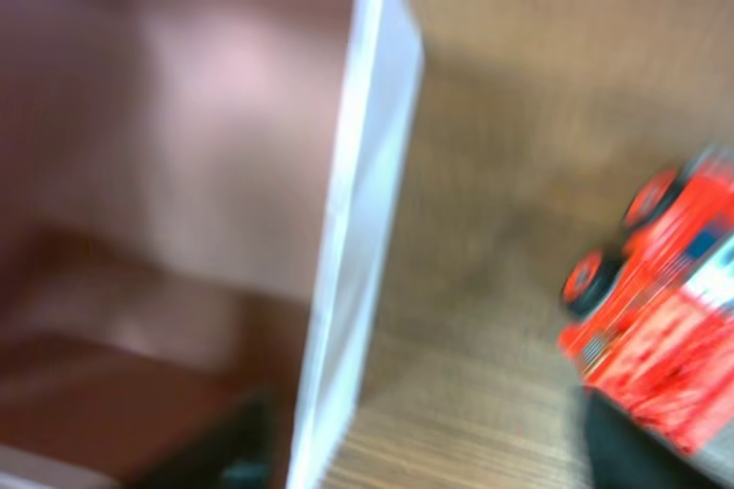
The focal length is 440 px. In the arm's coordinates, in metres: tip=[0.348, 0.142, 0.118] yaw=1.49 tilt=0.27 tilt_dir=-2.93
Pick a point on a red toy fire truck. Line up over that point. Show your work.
Red toy fire truck: pixel (699, 303)
Going straight down, the gripper lands at: (452, 270)
Offset right in the image ≈ 0.083 m
Offset up in the image ≈ 0.007 m, ignoring height (the point only appears below the landing spot because of the viewpoint)
Image right, in the arm's axes = (cos(yaw), sin(yaw)) = (cos(1.49), sin(1.49)) = (0.081, 0.997)
Image up, in the arm's axes = (-sin(yaw), cos(yaw)) = (-0.997, 0.081)
Move = offset right × image right + offset up × image up = 0.083 × (0.081, 0.997) + 0.007 × (-0.997, 0.081) = (0.000, 0.083) m
Target = tip + move = (0.348, 0.142) + (0.000, 0.083) = (0.348, 0.225) m
Length of the move = √(0.000² + 0.083²) = 0.083 m
Already lined up (within 0.02 m)? 0.083 ≥ 0.02, so no
